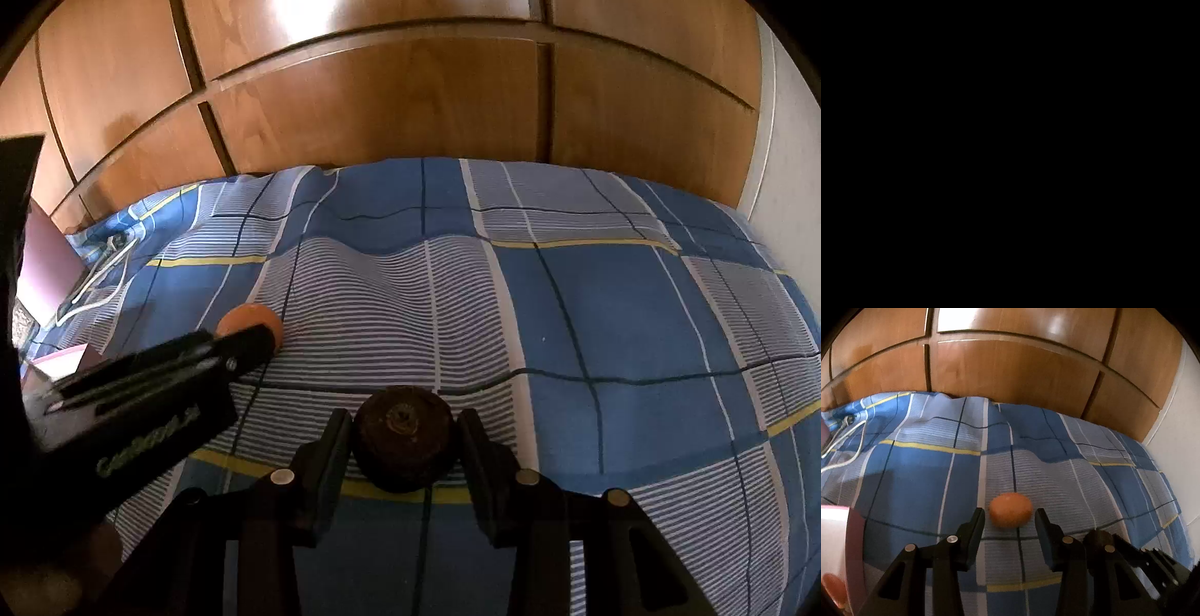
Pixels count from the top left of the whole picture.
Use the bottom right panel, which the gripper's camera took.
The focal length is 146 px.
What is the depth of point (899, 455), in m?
0.150
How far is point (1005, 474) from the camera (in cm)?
16.7
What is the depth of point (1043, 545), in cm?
8.3
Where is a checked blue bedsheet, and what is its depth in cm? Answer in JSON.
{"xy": [1058, 455], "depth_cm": 20.4}
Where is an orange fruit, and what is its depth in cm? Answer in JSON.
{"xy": [1010, 510], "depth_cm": 11.9}
